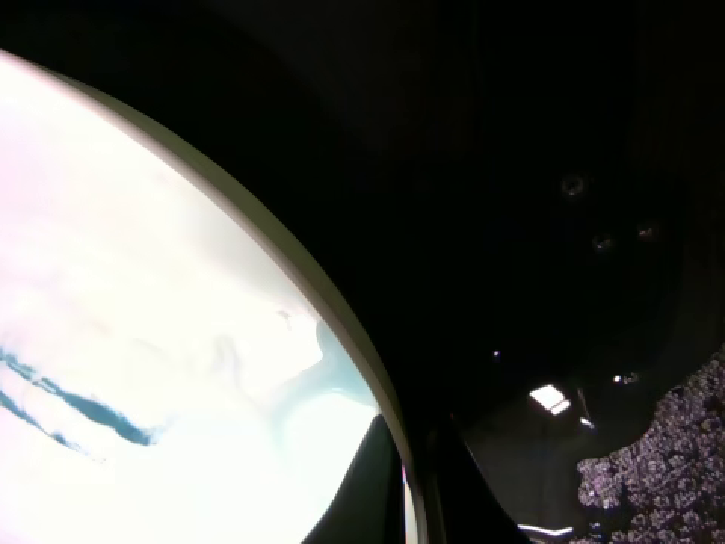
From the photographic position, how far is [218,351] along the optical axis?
110 mm

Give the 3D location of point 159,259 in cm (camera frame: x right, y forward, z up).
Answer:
(-4.2, 10.5, 0.3)

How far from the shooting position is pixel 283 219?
0.09 metres

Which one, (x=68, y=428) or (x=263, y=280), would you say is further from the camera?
(x=68, y=428)

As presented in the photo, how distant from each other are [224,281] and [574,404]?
0.243 ft

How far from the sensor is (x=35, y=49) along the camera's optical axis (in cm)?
9.4

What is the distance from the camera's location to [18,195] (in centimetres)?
10.8

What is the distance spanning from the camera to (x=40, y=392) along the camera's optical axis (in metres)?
0.13

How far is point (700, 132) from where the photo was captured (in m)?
0.07

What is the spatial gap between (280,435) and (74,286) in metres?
0.06

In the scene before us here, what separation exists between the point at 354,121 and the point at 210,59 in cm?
2.7

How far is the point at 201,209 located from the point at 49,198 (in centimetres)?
3.6

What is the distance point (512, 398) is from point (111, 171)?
0.298ft

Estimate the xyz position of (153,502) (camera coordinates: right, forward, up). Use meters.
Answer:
(-0.056, 0.137, -0.062)

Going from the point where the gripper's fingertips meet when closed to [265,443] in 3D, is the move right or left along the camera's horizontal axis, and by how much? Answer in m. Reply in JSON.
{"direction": "left", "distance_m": 0.030}

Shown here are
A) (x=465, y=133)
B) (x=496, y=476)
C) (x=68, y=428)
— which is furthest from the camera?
(x=68, y=428)

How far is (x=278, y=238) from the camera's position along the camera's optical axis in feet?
0.31

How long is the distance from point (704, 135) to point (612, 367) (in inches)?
1.68

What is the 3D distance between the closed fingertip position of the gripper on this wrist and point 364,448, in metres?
0.02

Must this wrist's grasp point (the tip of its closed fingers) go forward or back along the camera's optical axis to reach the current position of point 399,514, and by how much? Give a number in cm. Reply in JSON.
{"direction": "back", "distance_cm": 3.4}

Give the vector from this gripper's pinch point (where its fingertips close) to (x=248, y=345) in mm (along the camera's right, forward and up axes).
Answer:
(-31, 12, 19)

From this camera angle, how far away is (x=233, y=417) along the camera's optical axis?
11.6 cm

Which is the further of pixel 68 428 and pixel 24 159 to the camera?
pixel 68 428

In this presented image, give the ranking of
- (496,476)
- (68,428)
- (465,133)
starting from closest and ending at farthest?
(465,133), (496,476), (68,428)

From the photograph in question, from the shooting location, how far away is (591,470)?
0.10 meters

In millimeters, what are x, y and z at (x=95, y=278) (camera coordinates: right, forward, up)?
(-58, 112, -1)

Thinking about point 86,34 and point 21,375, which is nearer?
point 86,34
